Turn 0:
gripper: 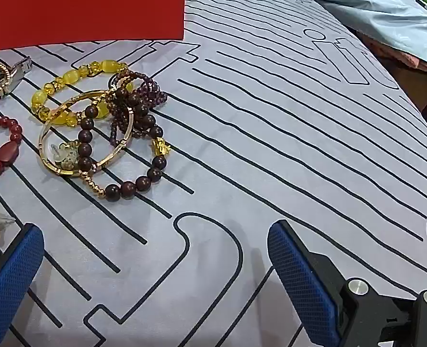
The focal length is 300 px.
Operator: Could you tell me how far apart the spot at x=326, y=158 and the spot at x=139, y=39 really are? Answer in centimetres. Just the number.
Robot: 19.1
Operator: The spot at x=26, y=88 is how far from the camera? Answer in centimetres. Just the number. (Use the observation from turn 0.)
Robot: 19.1
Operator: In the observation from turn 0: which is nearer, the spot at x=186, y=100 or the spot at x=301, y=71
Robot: spot at x=186, y=100
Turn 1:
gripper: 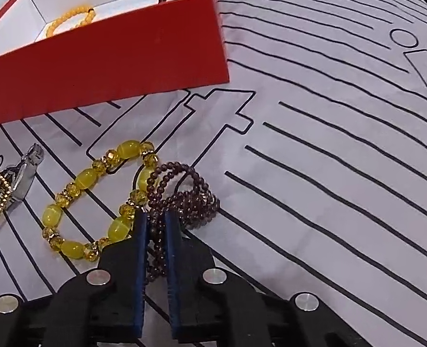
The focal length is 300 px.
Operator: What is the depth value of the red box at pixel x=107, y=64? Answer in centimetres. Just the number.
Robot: 16.9
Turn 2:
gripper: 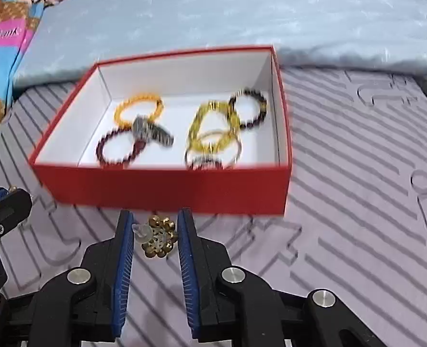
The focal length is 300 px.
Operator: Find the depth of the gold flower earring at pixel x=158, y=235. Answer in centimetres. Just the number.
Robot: 14.0
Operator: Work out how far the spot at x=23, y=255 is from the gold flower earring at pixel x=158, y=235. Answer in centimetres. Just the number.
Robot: 19.6
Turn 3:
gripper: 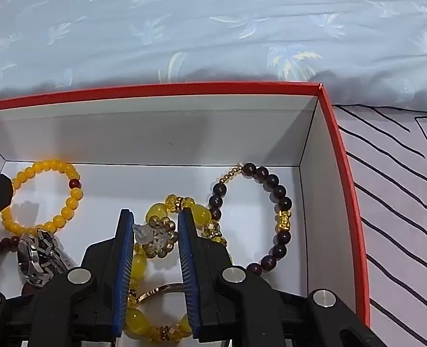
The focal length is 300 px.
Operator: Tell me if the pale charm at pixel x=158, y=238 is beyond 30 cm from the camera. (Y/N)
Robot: N
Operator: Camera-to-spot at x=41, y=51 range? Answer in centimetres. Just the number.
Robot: 23.0
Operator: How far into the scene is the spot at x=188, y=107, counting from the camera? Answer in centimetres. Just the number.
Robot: 14.7
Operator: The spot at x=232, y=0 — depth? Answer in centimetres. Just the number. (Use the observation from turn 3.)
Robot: 25.5
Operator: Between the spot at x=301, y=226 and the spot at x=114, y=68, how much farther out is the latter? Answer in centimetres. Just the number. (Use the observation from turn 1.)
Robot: 3.6
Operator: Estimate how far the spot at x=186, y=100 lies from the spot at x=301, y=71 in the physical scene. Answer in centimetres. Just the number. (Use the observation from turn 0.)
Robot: 11.1
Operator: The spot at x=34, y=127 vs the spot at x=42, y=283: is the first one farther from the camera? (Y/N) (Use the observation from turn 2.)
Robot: Y
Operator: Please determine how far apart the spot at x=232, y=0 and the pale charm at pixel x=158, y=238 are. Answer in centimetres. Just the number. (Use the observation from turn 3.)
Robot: 23.1
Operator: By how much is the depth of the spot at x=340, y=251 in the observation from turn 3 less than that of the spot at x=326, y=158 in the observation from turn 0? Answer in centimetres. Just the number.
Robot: 7.6
